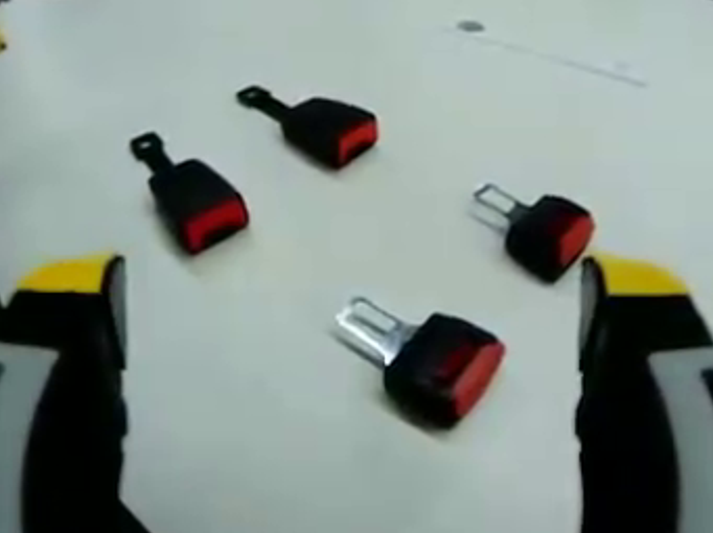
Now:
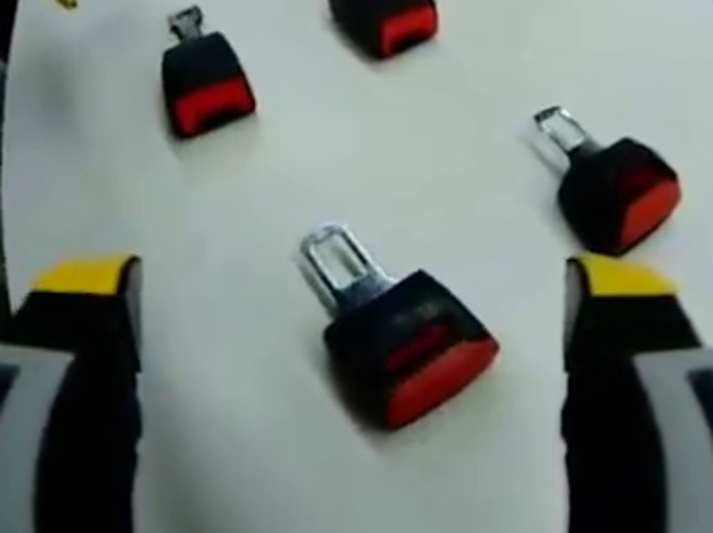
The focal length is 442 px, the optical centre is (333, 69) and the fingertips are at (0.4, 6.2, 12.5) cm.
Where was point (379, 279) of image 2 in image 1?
[406, 325]
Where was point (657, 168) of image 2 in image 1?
[574, 211]
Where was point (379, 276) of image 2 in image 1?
[405, 323]
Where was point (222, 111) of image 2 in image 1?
[224, 228]
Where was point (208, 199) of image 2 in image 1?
[235, 301]
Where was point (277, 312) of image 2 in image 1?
[327, 371]
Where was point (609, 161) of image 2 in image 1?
[537, 215]
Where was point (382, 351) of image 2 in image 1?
[431, 367]
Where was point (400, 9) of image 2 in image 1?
[349, 125]
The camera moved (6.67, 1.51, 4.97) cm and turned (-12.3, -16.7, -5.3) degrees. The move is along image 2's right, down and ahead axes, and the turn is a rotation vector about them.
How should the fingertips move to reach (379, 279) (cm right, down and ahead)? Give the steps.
Match in image 1: (406, 325)
Lens distortion: large, but it mostly cancels out here
Corrected for the turn = (406, 325) rotated by (12.3, 16.7, 5.3) degrees = (514, 237)
Shift in x = 514 - 379 = 135 px
Pixels from centre = 514 - 333 = 181 px
Depth = (focal length * move right - pixels from centre * move ahead) / shift = (442 * 6.67 - 181 * 4.97) / 135 = (2948.14 - 899.57) / 135 = 2048.57 / 135 = 15.2 cm
Right of the camera ≈ 1.7 cm
Down from the camera ≈ 7.9 cm
Offset = (right, down, depth) - fingertips = (1.7, 7.9, 15.2) - (0.4, 6.2, 12.5) = (1.3, 1.7, 2.7) cm
Between the fingers? no
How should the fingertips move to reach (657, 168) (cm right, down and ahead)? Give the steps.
Match in image 1: (574, 211)
Lens distortion: too large to triangulate
Estimated depth ≈ 15.2 cm
Right of the camera ≈ 14.2 cm
Down from the camera ≈ 4.4 cm
Offset = (right, down, depth) - fingertips = (14.2, 4.4, 15.2) - (0.4, 6.2, 12.5) = (13.8, -1.8, 2.7) cm
Between the fingers? no
